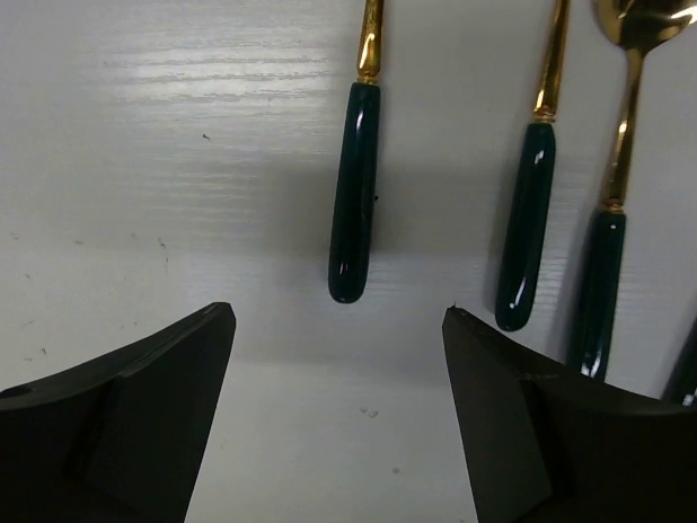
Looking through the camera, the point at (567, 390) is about 77mm away.
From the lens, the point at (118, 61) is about 158mm away.
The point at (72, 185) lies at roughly 175mm from the camera.
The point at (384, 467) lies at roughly 223mm from the camera.
